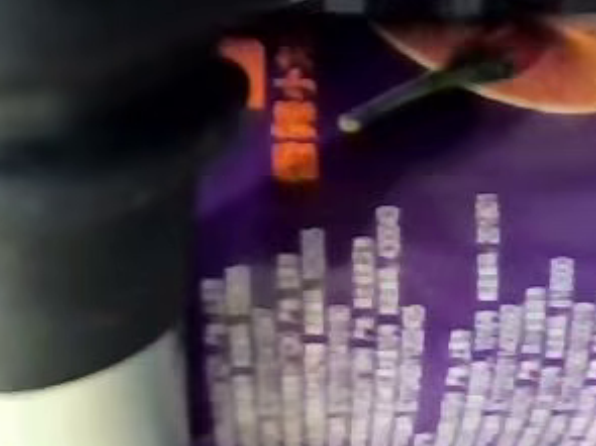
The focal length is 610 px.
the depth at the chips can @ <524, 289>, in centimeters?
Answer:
7.4cm.
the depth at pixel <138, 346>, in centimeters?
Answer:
6.1cm.
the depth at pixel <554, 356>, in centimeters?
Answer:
7.5cm.
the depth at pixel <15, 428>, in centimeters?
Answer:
6.1cm.
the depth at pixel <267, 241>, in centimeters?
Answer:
7.3cm.
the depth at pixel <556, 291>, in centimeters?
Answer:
7.4cm.
